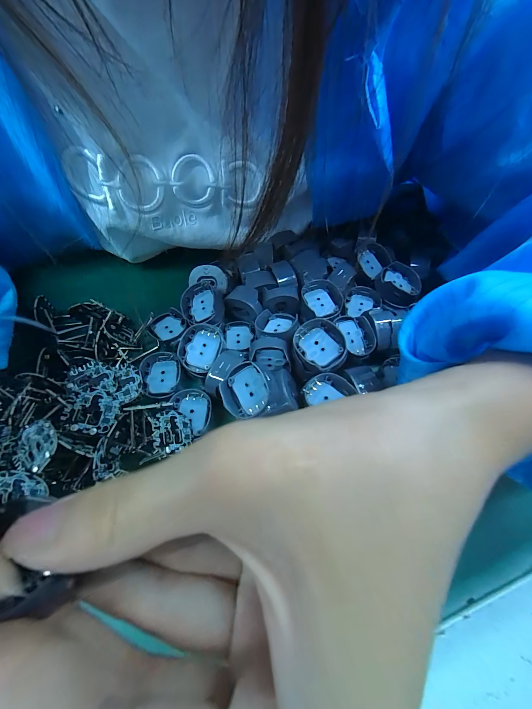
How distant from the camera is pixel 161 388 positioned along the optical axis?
0.548 ft

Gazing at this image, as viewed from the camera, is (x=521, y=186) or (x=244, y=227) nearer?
(x=521, y=186)

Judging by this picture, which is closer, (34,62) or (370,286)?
(34,62)

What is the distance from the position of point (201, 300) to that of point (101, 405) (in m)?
0.086

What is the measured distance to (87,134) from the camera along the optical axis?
14.0 cm

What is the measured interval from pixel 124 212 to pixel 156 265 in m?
0.065

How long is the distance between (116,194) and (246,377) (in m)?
0.131

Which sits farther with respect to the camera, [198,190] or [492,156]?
[198,190]

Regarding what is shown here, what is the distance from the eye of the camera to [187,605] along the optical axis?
0.071 m

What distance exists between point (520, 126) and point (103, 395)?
9.17 inches

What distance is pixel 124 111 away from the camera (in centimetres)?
13.9

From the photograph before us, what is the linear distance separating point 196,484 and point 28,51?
0.177 m

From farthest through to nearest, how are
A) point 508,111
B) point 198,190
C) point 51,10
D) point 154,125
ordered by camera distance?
point 198,190
point 154,125
point 508,111
point 51,10

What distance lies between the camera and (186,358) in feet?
0.541

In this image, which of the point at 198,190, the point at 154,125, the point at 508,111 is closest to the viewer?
the point at 508,111

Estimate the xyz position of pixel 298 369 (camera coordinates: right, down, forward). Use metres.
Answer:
(0.018, 0.008, 0.158)

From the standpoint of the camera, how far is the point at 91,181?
157mm

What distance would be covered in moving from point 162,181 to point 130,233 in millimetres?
40

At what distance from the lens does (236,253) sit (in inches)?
8.04

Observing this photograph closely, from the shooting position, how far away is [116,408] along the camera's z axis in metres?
0.141

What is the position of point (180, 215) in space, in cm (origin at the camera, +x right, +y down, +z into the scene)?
(-5.7, -9.3, 18.8)

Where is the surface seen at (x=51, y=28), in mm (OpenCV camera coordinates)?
(-82, -125, 107)

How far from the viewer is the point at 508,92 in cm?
12.2
